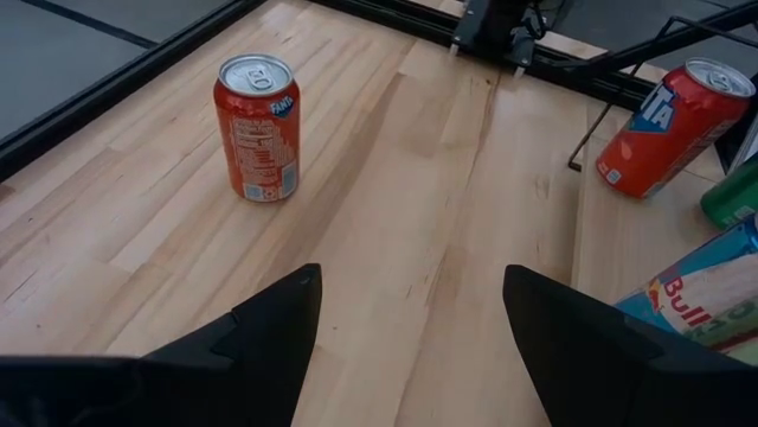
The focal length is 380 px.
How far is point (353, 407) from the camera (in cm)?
27.0
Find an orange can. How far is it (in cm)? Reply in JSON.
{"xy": [258, 127], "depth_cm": 28.8}
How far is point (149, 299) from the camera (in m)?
0.292
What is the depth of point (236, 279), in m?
0.314
